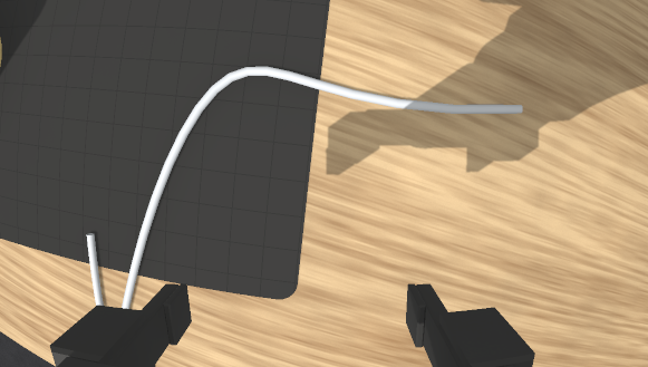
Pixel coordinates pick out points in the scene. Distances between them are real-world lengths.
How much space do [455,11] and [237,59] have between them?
0.130 metres

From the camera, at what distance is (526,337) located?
24.3cm

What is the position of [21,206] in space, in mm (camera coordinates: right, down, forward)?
(-211, 21, 233)

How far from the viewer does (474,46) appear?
21.8cm

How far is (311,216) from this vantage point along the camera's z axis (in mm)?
232

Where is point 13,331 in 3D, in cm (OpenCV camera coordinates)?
(-24.5, 12.3, 24.7)

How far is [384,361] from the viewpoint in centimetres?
24.5

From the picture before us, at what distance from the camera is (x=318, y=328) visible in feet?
0.792

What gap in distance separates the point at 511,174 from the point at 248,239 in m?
0.160

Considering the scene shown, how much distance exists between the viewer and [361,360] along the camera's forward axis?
0.802 feet

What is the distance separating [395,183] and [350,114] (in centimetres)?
4.6

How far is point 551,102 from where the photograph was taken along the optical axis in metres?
0.222

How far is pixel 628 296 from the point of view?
241mm

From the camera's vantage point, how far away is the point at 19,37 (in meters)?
0.217

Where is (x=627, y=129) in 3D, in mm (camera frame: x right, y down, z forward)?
(207, -32, 224)
